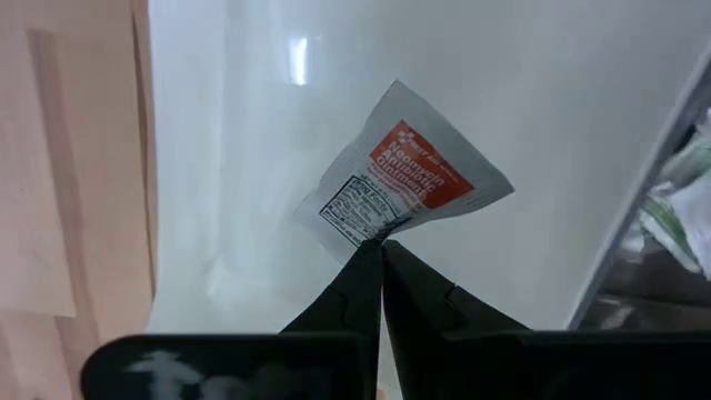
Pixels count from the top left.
Please tell me the depth of the orange-red label at (x=402, y=179) as seen from the camera. Report lengths in millimetres.

95 mm

Is the separation between pixel (x=419, y=29) and the camera under 250 mm?

Yes

Say the depth of pixel (x=46, y=208). Report lengths in millimetres.

181 mm

Tell me the distance from the viewpoint to pixel (x=468, y=55). Report lengths in millimetres.

153 mm

Say the depth of pixel (x=664, y=133). Report lengths in millimetres.

165 mm

Straight-line distance, the orange-red label at (x=402, y=179) to pixel (x=46, y=208)? Report lengths in millimetres.

190 mm

Let me know the depth of pixel (x=100, y=55). Report lengths in millimetres.

154 mm

i need the depth for pixel (x=388, y=207)
Report lengths in millimetres.

100 mm

